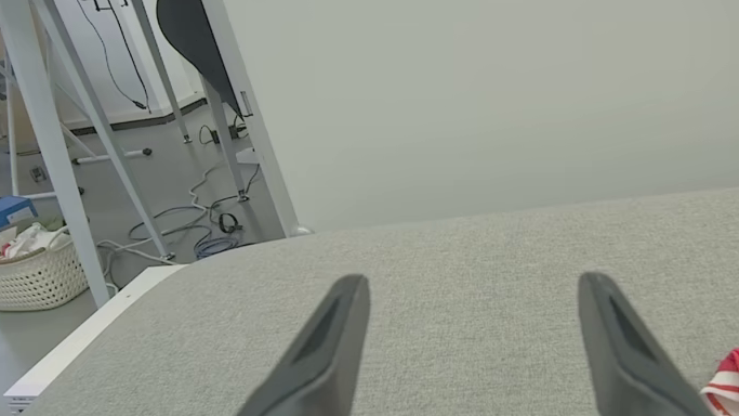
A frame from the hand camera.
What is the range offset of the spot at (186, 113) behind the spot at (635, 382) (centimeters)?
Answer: About 311.6 centimeters.
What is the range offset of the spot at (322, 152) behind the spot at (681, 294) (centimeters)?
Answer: About 48.8 centimeters.
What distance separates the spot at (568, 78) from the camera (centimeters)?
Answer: About 63.5 centimeters.
